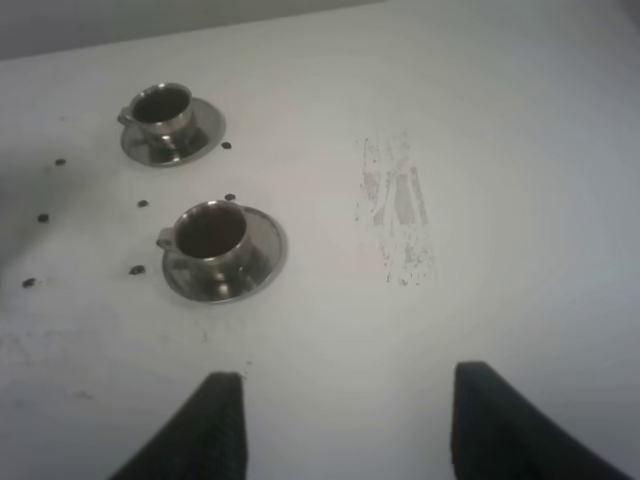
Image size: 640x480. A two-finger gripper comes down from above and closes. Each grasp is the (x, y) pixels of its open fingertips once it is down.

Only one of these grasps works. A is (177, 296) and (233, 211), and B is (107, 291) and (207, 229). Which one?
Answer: A

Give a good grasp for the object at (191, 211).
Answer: [[159, 278], [270, 233]]

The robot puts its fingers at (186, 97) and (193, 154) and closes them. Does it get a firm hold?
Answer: Yes

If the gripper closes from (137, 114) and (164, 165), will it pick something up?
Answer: Yes

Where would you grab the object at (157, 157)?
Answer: [[129, 155], [216, 126]]

